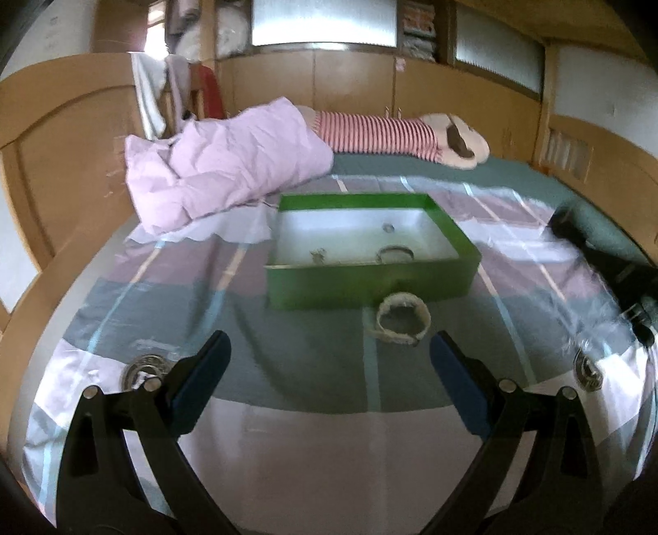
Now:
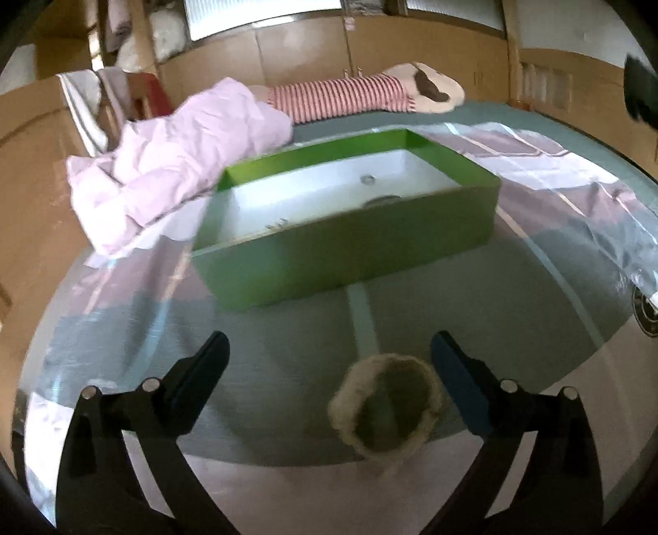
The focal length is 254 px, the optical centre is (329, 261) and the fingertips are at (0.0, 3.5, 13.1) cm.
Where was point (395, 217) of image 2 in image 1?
[404, 270]
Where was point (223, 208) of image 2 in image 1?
[279, 230]
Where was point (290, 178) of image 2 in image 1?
[330, 214]
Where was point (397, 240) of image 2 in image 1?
[401, 284]
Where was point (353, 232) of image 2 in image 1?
[371, 275]
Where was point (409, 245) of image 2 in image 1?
[408, 289]
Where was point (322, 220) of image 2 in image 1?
[352, 264]
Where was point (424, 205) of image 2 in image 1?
[423, 266]
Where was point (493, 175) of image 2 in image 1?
[483, 247]
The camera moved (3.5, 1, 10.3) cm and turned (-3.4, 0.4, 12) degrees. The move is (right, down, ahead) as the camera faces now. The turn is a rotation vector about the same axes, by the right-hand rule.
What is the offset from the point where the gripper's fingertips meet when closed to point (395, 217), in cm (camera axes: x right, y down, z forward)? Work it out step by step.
In image 1: (404, 270)
Lens distortion: too large to triangulate
Depth by eye ≈ 18.2 cm
Right of the camera ≈ 5.0 cm
Down from the camera ≈ -3.3 cm
From the fingertips = (right, down, depth) - fingertips = (5.0, -3.3, 18.2) - (0.0, 3.5, 13.1) = (5.0, -6.8, 5.1) cm
Between the fingers? no
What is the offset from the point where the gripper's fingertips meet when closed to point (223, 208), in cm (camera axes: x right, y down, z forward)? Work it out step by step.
In image 1: (279, 230)
Lens distortion: too large to triangulate
Depth by eye ≈ 27.5 cm
Right of the camera ≈ -12.5 cm
Down from the camera ≈ -6.1 cm
From the fingertips = (right, down, depth) - fingertips = (-12.5, -6.1, 27.5) - (0.0, 3.5, 13.1) = (-12.5, -9.6, 14.4) cm
Between the fingers? no
